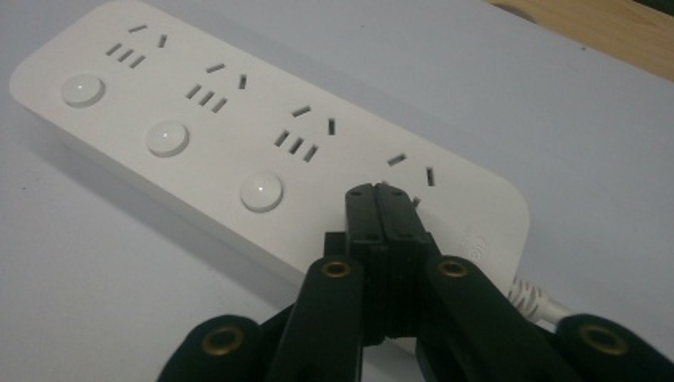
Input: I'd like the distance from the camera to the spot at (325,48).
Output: 19.4 centimetres.
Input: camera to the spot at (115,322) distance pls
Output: 12.9 centimetres.
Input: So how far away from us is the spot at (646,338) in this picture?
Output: 13.8 centimetres.
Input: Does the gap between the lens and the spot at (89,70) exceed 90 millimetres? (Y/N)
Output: Y.
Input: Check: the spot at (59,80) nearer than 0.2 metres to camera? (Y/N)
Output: Y.
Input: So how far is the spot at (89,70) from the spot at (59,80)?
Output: 1.1 centimetres.
